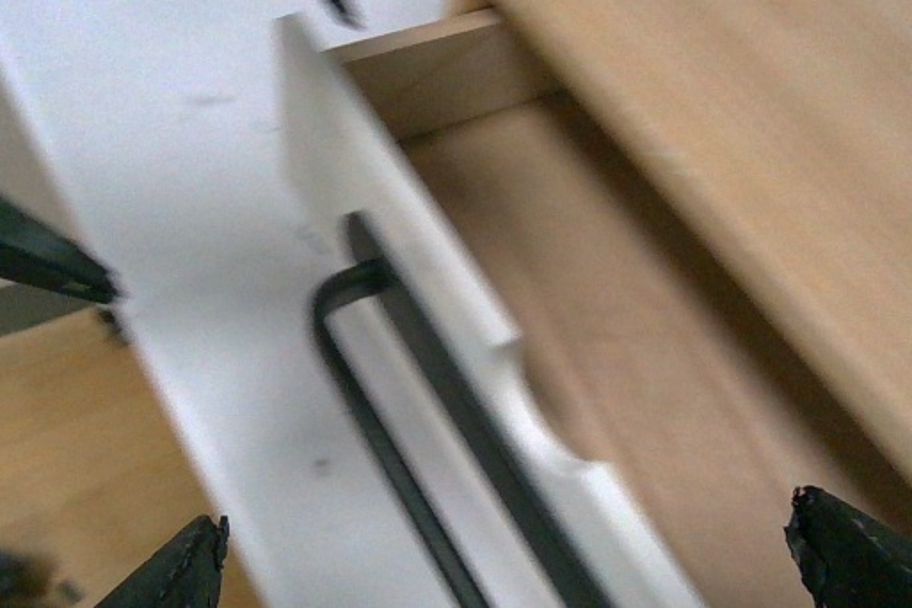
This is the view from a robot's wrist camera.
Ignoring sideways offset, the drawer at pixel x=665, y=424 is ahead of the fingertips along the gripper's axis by 5.8 in.
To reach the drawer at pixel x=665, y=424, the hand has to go right.
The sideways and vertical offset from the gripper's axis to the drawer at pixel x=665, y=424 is 3.3 in to the right and 3.4 in down.
